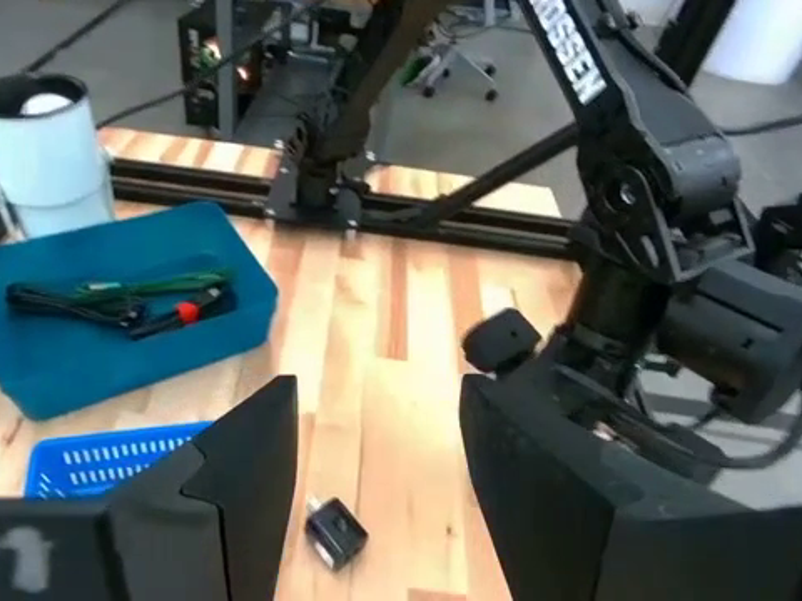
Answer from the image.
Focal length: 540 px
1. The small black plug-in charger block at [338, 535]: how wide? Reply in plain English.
For the small black plug-in charger block at [338, 535], the width is 1.4 inches.
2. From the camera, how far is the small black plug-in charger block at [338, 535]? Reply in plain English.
From the look of it, the small black plug-in charger block at [338, 535] is 15.7 inches from the camera.
